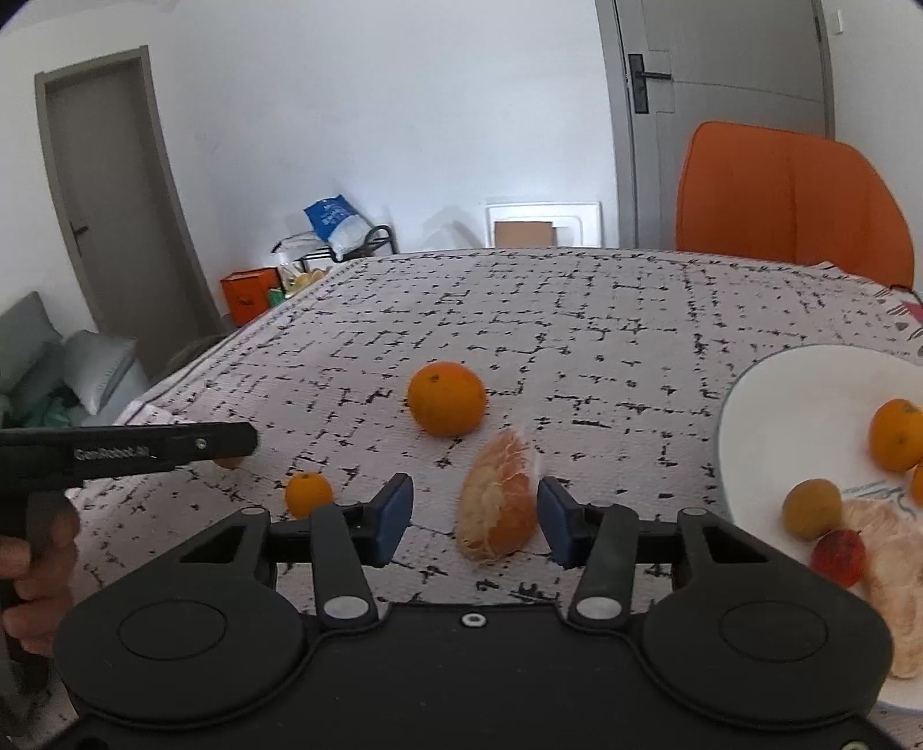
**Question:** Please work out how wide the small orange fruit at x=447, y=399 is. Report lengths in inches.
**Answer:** About 1.6 in, judging by the image.

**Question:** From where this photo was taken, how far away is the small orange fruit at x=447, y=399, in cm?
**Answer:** That's 21.8 cm.

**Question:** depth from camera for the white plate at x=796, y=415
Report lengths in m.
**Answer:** It's about 0.171 m away.

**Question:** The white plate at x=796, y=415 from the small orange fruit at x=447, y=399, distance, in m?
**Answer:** 0.181 m

